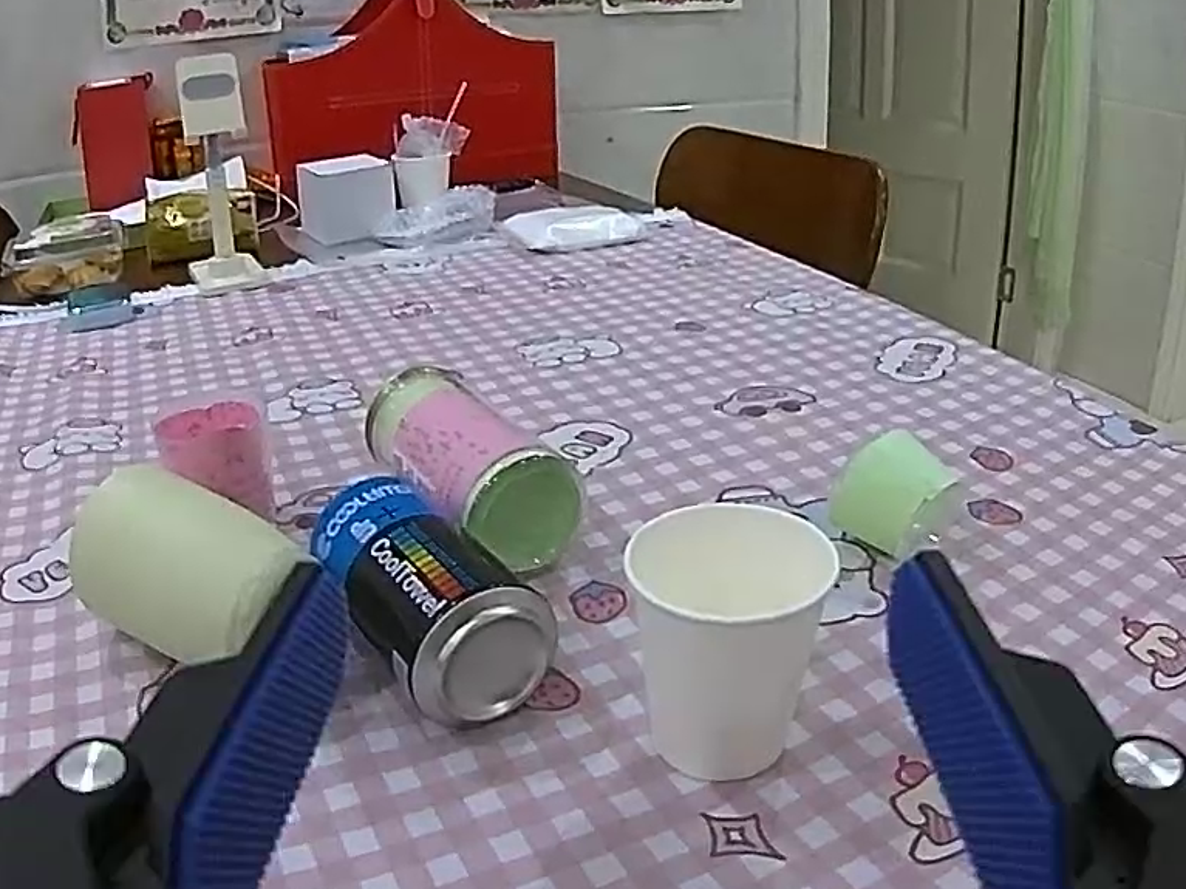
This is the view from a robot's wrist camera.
(1) After img = np.flipud(img), which side of the white paper cup at (730, 636) is the dark can at (436, 602) on, right or left?
Solution: Left
(2) If a vertical line swept across the image from left to right, which would it hit last: the dark can at (436, 602) or the pink cup at (215, 455)?
Solution: The dark can
(3) Which half of a non-mirrored copy of this photo contains the small green cup at (892, 486), left or right?
Solution: Right
(4) Is a small leftward camera yaw a good way to centre the pink cup at (215, 455)?
Solution: Yes
(5) If the white paper cup at (730, 636) got shoved toward the pink-green canister at (475, 447), would it move to the right from the camera's view?
Solution: No
(6) Suppose the picture is drawn on a screen starting at its bottom row. Which shows up first, the pale green roll at (181, 586) or the pink-green canister at (475, 447)?
Solution: The pale green roll
